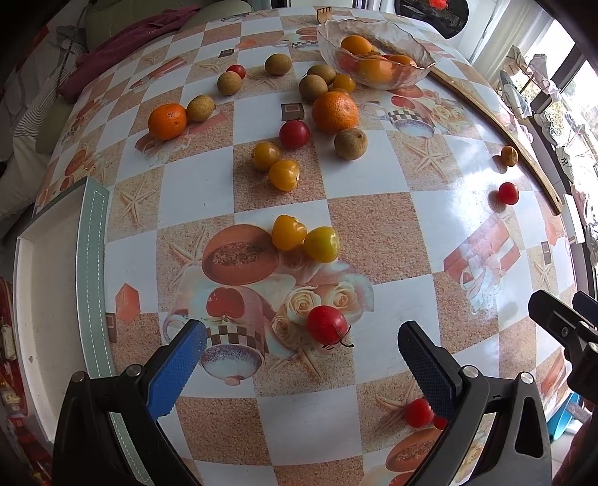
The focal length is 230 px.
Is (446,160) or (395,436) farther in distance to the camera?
(446,160)

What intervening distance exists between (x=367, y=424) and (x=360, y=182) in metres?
0.175

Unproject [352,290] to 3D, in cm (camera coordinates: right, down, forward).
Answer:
(3.3, 2.2, 14.4)

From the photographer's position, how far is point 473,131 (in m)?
0.177

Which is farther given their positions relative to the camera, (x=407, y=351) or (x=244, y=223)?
(x=244, y=223)

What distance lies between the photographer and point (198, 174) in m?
0.165

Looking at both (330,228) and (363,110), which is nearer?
(330,228)

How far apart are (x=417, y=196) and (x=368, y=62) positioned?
0.431ft

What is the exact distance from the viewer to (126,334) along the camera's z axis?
0.138 metres

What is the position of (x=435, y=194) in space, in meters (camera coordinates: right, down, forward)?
(0.108, -0.049, 0.159)

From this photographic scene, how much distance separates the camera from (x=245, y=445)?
120mm

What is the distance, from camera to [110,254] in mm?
152

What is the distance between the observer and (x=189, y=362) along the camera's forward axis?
88mm

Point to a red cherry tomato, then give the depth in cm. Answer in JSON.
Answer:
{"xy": [327, 323], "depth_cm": 12.4}

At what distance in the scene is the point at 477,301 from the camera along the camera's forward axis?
140mm

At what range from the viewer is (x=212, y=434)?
12.2 cm

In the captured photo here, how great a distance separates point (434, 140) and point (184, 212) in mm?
229

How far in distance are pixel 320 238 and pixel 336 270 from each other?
1.05 inches

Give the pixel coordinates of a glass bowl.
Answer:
[404,37]

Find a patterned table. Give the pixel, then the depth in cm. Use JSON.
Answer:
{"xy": [373, 175], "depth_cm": 16.2}
